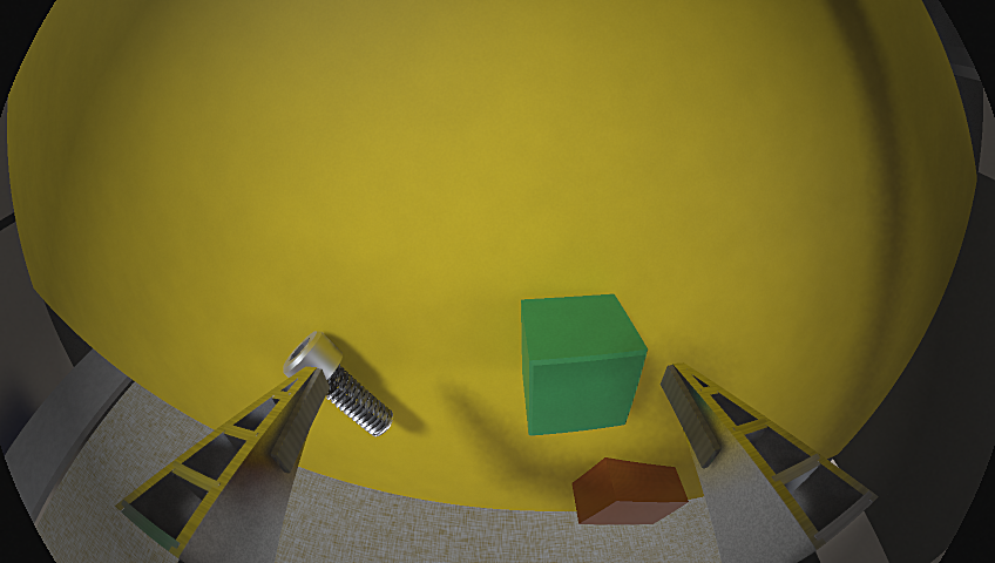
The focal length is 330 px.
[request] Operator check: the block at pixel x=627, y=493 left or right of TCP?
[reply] Right
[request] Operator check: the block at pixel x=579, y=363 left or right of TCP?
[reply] Right
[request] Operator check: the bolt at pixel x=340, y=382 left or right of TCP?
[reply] Left
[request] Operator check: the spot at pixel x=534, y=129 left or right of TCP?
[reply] Right
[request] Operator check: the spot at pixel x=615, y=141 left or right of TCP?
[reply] Right
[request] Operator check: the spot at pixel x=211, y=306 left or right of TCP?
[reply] Left
